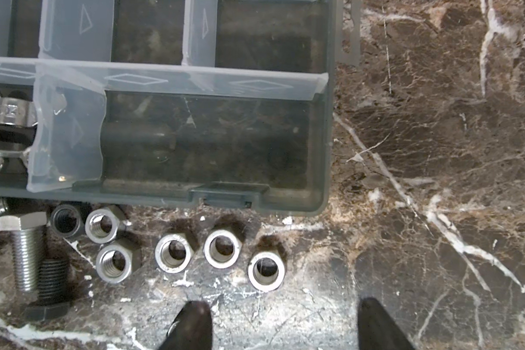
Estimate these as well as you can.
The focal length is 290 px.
Query: If the small silver nut at column 118, row 257 were removed, would the number of items to the left of the gripper, from the camera's view, go down?
Result: yes
Query: Counting pixel columns from the left edge, does the small silver nut at column 118, row 257 come before the middle column?
Result: yes
Query: If someone slid the silver screw at column 26, row 226 farther out on the gripper's same side, would it move left or right as seen by the camera?
Result: left
